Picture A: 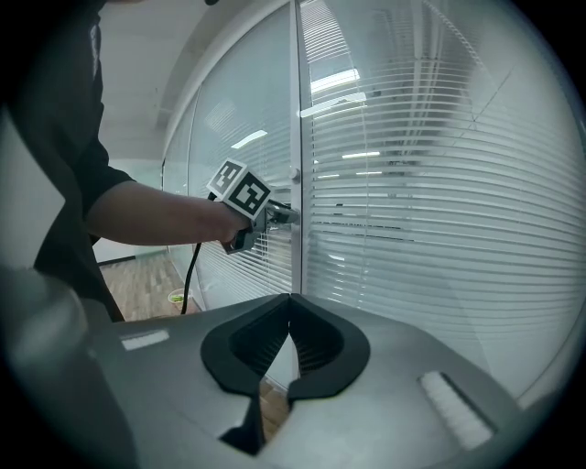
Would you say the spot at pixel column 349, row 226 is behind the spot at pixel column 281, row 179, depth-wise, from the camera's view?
no
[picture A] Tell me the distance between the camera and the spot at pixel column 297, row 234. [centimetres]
approx. 36.7 centimeters
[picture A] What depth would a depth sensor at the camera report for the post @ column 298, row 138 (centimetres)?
approx. 32.1 centimeters
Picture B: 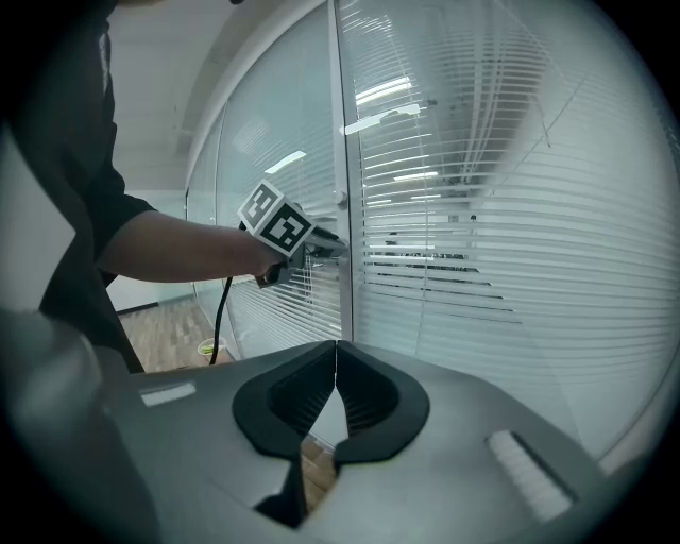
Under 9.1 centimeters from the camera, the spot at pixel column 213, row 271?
no
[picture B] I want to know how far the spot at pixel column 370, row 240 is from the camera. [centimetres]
approx. 33.9 centimeters
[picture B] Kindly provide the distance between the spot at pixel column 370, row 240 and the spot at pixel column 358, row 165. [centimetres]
approx. 17.0 centimeters
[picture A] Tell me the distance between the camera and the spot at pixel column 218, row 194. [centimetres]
approx. 18.2 centimeters
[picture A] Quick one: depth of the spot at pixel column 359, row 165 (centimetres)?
approx. 27.1 centimeters
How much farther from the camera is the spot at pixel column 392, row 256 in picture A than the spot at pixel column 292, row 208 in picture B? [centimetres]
7.5 centimeters
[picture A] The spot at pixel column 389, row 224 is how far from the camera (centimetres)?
approx. 25.7 centimeters
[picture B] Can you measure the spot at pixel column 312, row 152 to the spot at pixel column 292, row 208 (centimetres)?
approx. 29.2 centimeters
